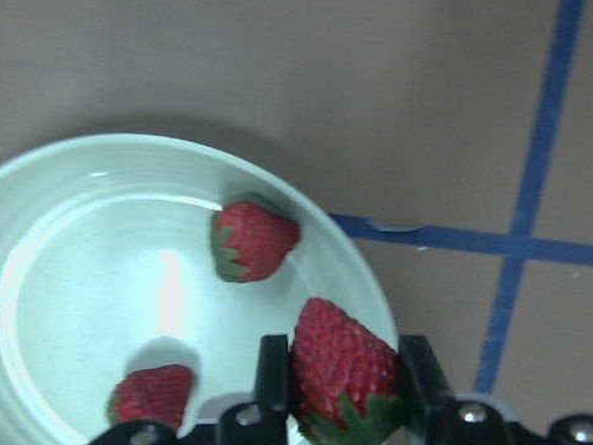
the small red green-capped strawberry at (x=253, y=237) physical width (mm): 34
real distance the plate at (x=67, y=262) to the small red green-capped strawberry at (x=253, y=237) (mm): 87
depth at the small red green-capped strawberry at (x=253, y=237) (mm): 214
